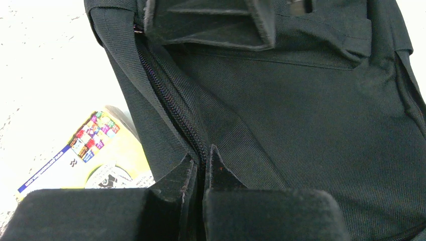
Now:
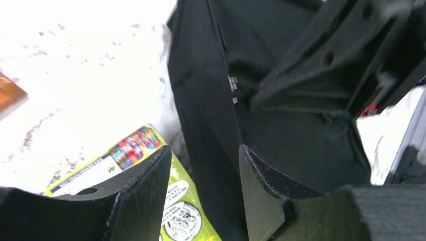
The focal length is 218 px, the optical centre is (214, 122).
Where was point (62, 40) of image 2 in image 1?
[15, 26]
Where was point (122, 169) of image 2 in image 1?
[84, 162]
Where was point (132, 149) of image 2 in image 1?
[91, 138]
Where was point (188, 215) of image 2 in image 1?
hidden
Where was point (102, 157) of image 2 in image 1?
[62, 150]
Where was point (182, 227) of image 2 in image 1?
hidden
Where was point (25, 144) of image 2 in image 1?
out of view
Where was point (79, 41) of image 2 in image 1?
[33, 24]
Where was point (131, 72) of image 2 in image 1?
[94, 49]
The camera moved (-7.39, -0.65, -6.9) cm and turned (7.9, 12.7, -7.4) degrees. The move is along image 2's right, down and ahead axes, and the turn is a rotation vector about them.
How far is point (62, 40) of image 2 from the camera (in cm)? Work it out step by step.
Same point in image 1: (15, 26)
Lens distortion: small
Without the rotation = (15, 26) rotated by (-7.9, -12.7, 7.4) degrees = (-61, 8)
Parallax in x = -61 - 62 = -123 px
Pixels from centre = -61 - 214 = -275 px
Depth = (focal length * move right - pixels from centre * move ahead) / parallax = (218 * (-7.39) - (-275) * (-6.9)) / (-123) = (-1611.02 - 1897.5) / (-123) = -3508.52 / (-123) = 28.5 cm
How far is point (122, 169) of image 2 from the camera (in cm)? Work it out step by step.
Same point in image 1: (84, 162)
Lens distortion: small
Without the rotation = (84, 162) rotated by (-7.9, -12.7, 7.4) degrees = (-7, 180)
Parallax in x = -7 - 122 = -129 px
Pixels from centre = -7 - 214 = -221 px
Depth = (focal length * move right - pixels from centre * move ahead) / parallax = (218 * (-7.39) - (-221) * (-6.9)) / (-129) = (-1611.02 - 1524.9) / (-129) = -3135.92 / (-129) = 24.3 cm
